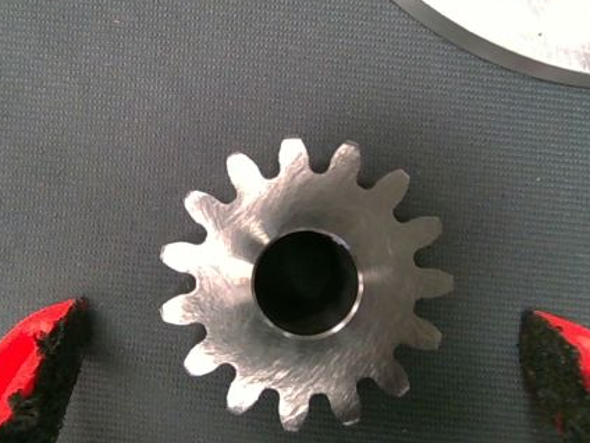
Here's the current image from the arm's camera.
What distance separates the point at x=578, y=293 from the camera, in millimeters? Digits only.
104
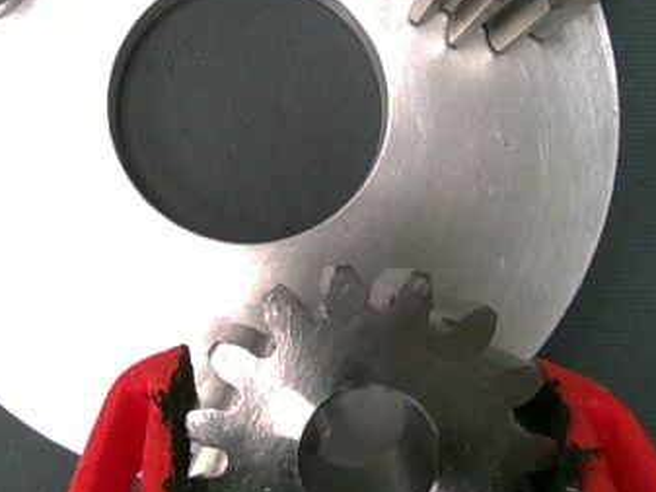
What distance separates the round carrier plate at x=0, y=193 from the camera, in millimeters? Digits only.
126
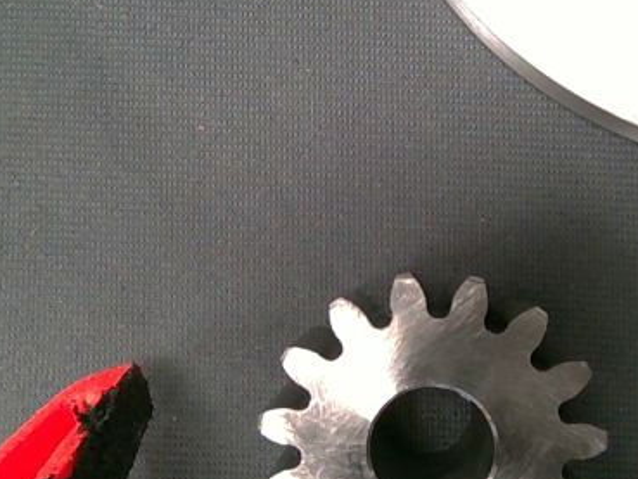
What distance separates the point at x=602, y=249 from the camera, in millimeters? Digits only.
98
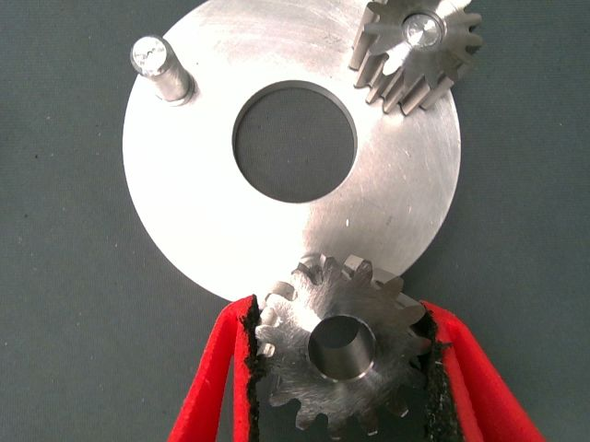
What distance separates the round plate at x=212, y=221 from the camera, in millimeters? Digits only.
137
